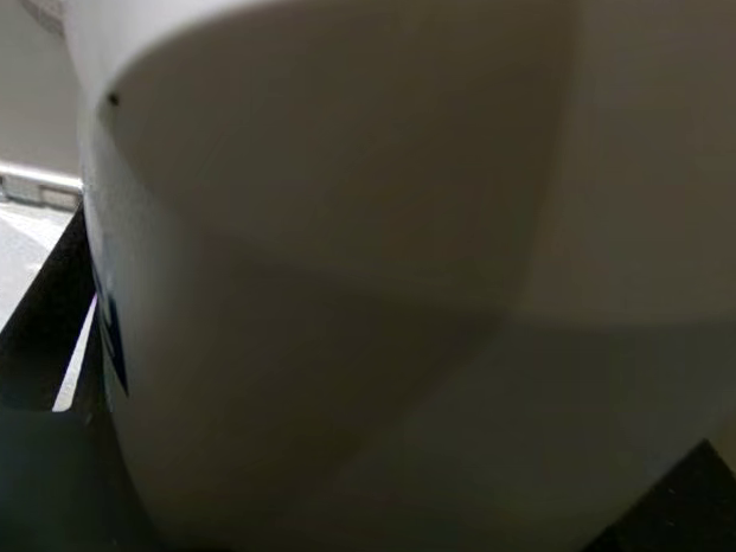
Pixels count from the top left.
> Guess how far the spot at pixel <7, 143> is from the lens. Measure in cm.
about 37.1 cm
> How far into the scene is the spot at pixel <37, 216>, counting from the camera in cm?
about 42.6 cm
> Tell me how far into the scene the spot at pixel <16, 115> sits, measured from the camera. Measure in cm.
about 34.6 cm
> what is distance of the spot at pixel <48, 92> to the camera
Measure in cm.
about 33.0 cm
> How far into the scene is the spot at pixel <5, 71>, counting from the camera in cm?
about 31.6 cm
